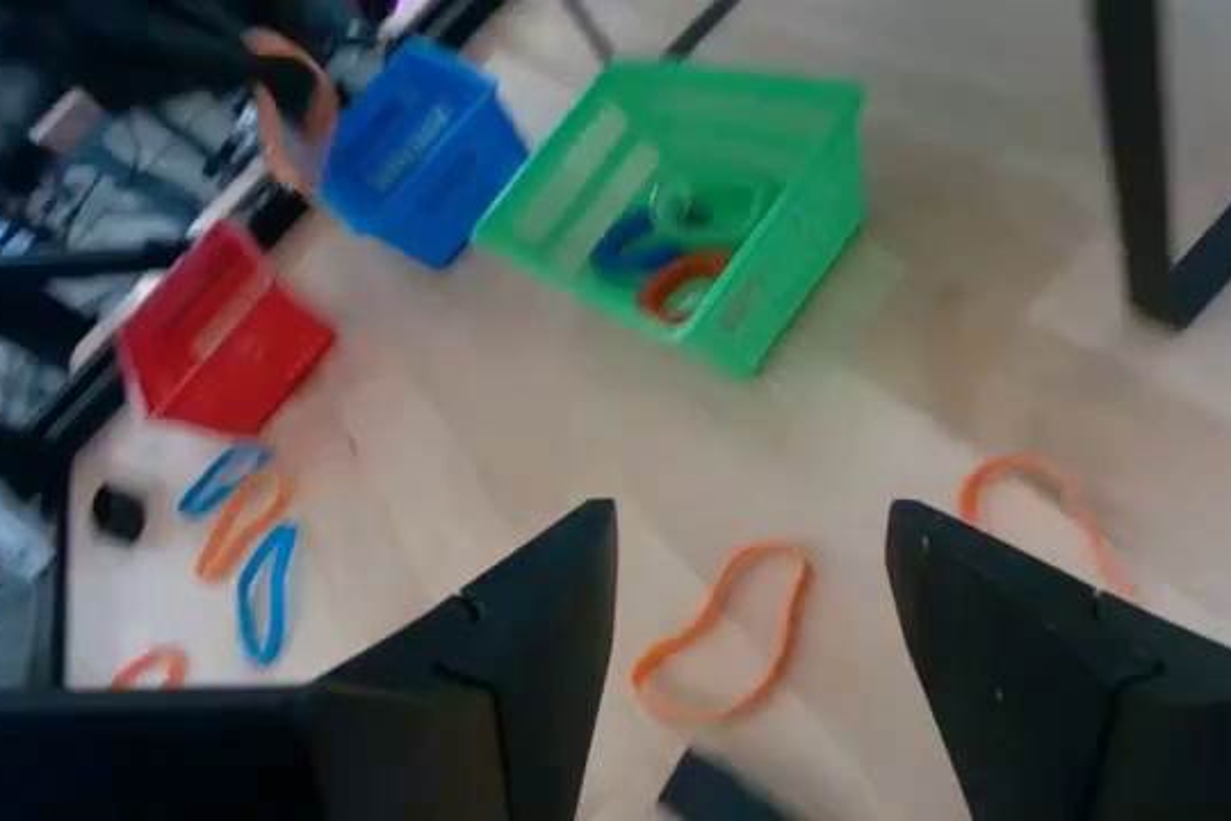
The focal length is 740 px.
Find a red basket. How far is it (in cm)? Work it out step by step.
Pixel: (226, 343)
Edge pixels: (158, 416), (274, 281)
Size in the image = √((274 − 158)² + (416 − 281)²) = 178 px
Actual size ≈ 10.0 cm
Depth = focal length × actual size ÷ size in the image = 740 × 10.0 ÷ 178 = 41.6 cm
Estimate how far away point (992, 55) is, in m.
0.309
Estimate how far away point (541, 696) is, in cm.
6.8
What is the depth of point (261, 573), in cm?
39.0
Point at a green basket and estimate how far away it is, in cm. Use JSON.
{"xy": [673, 126], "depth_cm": 35.5}
